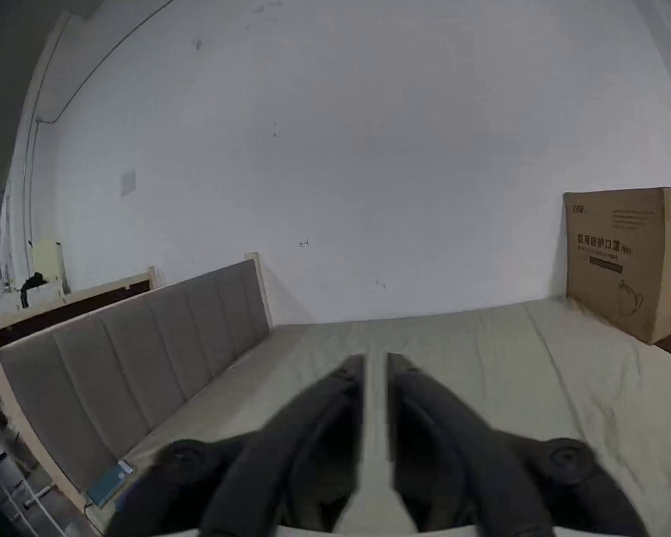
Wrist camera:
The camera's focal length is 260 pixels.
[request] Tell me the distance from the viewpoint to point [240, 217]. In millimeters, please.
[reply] It's roughly 1259 millimeters from the lens.
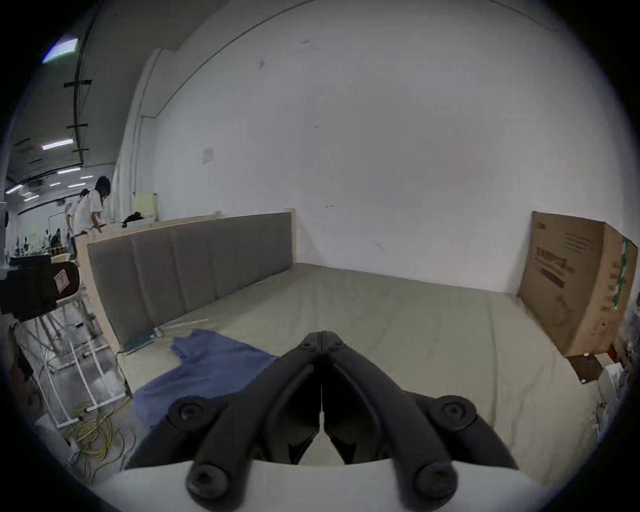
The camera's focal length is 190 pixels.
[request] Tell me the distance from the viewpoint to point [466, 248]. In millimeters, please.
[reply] It's roughly 824 millimeters from the lens.
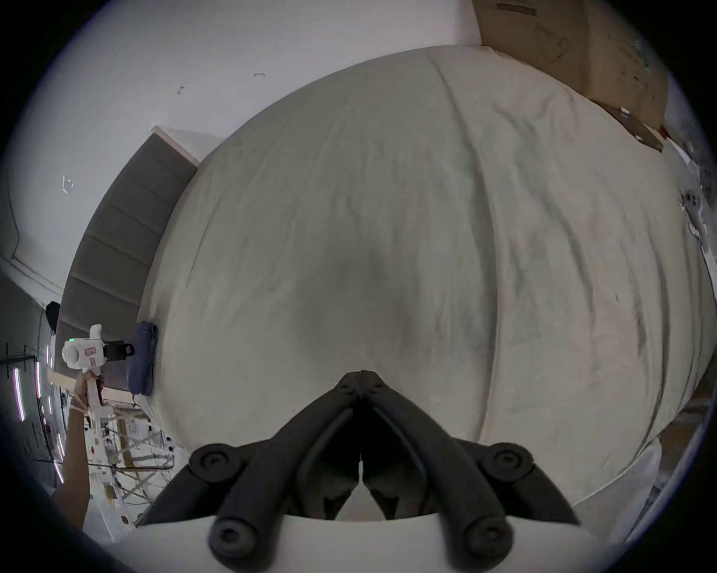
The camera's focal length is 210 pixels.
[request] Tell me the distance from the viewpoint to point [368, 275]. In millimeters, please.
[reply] It's roughly 183 millimeters from the lens.
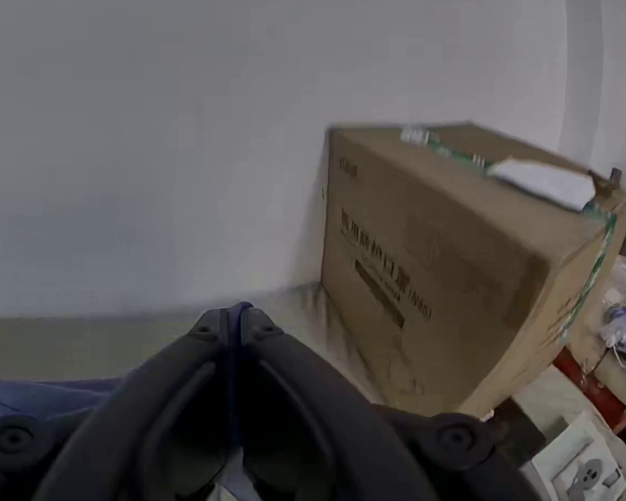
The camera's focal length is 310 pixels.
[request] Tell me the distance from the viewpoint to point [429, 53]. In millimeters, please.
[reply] It's roughly 725 millimeters from the lens.
